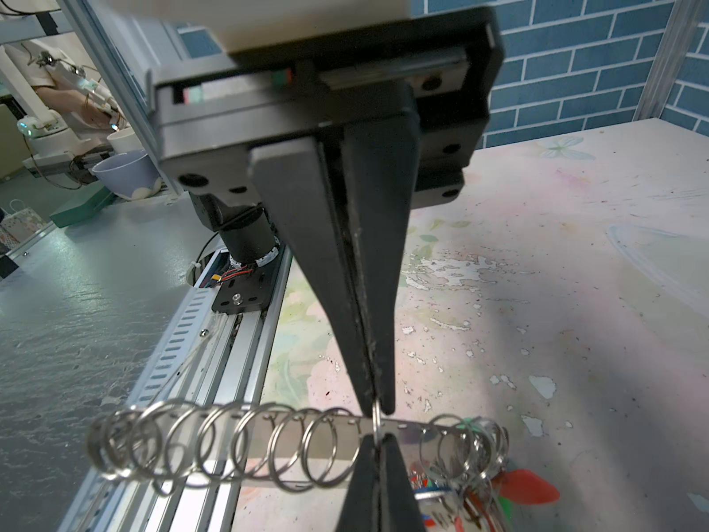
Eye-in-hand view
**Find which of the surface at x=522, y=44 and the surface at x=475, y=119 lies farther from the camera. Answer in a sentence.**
The farther one is the surface at x=522, y=44.

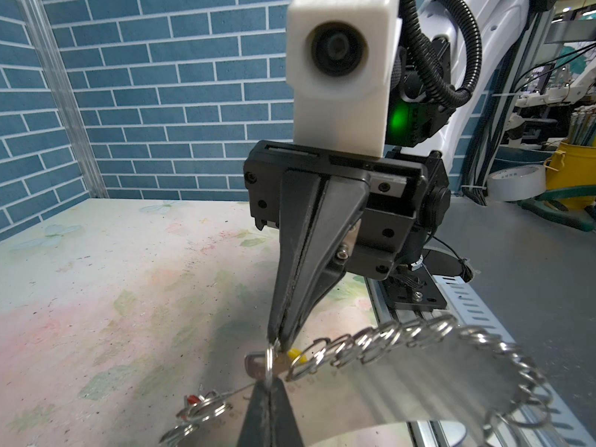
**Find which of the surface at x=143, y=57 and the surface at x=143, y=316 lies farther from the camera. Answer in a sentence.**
The farther one is the surface at x=143, y=57.

